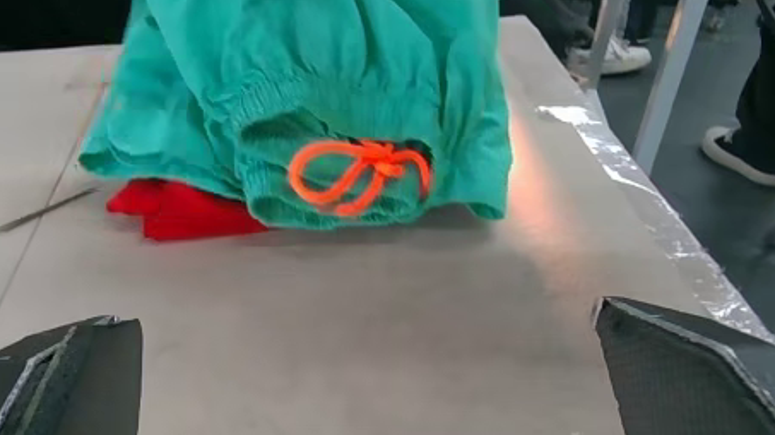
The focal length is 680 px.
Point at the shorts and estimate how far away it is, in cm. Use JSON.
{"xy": [313, 64], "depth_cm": 34.0}
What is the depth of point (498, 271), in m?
0.36
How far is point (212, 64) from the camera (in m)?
0.35
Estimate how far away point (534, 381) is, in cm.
29.8
